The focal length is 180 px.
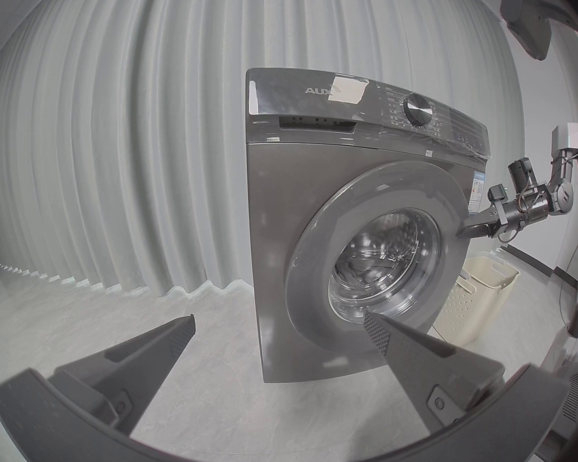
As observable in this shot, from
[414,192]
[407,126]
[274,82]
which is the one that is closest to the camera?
[274,82]

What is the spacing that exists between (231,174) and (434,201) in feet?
2.41

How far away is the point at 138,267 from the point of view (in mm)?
852

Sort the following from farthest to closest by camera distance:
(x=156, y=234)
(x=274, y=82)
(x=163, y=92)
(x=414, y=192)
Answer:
(x=156, y=234)
(x=163, y=92)
(x=414, y=192)
(x=274, y=82)

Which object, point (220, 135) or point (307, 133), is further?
point (220, 135)

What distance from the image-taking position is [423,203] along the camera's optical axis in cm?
32.6

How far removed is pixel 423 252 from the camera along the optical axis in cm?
41.4

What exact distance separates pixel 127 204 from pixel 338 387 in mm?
1176

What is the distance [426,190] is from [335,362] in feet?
1.75

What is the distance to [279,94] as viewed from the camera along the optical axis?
0.22 metres

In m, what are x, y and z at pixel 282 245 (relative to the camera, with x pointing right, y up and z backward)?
(-0.012, -0.026, -0.318)

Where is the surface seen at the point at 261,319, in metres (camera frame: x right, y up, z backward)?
(-0.059, -0.197, -0.378)

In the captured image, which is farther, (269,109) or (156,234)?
(156,234)

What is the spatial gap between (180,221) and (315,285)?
754mm

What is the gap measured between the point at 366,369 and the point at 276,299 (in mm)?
518

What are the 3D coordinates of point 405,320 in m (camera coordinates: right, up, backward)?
(0.349, -0.266, -0.456)

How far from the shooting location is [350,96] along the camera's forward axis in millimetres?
232

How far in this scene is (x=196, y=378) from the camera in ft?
1.61

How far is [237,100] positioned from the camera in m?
0.63

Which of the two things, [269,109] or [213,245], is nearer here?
[269,109]

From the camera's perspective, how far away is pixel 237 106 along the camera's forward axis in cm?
63.8

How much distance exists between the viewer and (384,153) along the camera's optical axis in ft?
0.90

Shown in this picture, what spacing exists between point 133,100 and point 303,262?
0.98 metres
